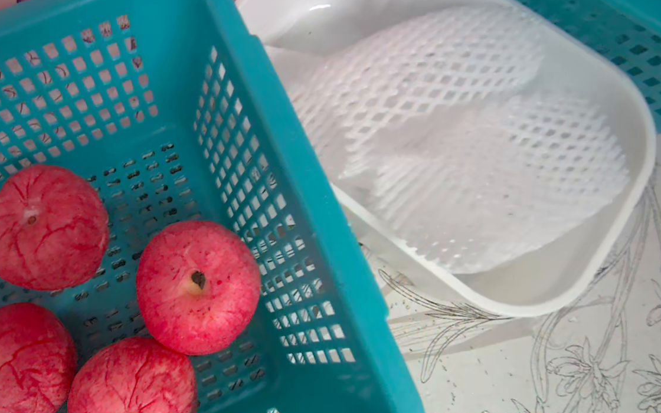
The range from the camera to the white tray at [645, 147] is 281 mm.
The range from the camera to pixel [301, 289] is 204 mm.
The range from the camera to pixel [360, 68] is 224 mm.
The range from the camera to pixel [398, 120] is 225 mm.
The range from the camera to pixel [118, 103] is 235 mm.
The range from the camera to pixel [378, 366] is 168 mm.
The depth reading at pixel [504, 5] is 282 mm.
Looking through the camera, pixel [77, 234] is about 186 mm away.
